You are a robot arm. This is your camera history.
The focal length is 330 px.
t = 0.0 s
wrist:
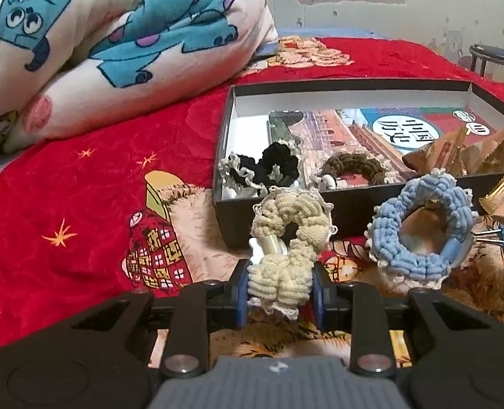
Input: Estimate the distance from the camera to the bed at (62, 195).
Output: about 27.5cm
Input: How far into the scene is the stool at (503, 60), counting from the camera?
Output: about 90.9cm
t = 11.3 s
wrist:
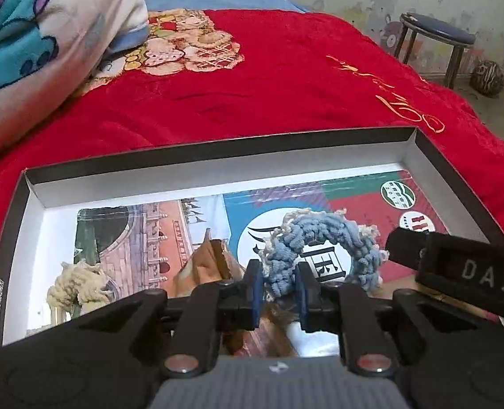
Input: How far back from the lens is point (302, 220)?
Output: about 15.2cm
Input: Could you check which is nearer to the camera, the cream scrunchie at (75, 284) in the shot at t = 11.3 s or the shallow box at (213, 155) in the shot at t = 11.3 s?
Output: the cream scrunchie
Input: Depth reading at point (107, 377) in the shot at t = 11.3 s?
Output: about 5.5cm
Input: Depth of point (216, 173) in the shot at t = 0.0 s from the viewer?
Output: about 21.9cm
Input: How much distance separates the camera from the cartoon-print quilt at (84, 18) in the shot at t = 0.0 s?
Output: about 35.5cm
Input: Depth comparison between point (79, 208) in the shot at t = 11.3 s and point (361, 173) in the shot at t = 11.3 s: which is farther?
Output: point (361, 173) in the shot at t = 11.3 s
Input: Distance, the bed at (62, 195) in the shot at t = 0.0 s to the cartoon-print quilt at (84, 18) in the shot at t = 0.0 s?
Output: about 26.0cm
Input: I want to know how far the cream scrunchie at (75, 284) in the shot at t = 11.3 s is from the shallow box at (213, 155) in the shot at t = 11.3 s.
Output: about 12.8cm
